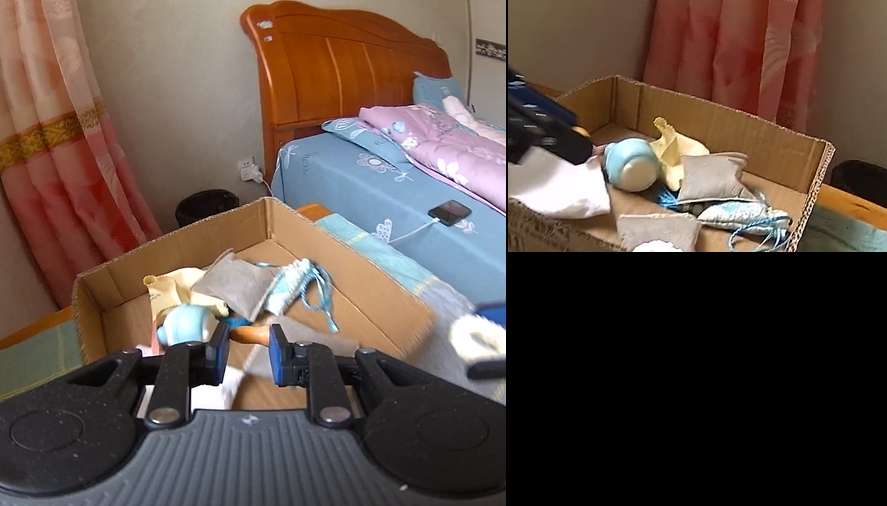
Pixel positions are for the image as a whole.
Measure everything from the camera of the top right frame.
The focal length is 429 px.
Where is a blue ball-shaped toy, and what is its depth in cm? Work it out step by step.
Location: (631, 168)
Edge pixels: (602, 165), (659, 165)
Span in the image = 659 − 602 = 57 px
Real span ≈ 5.1 cm
Distance from the camera = focal length × real span / span in the image = 429 × 5.1 / 57 = 38.4 cm
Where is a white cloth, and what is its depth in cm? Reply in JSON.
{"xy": [556, 188], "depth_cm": 36.4}
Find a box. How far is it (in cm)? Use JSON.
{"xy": [539, 240], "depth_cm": 26.0}
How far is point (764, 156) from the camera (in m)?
0.435
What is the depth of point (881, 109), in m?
1.109
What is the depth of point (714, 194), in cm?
36.4
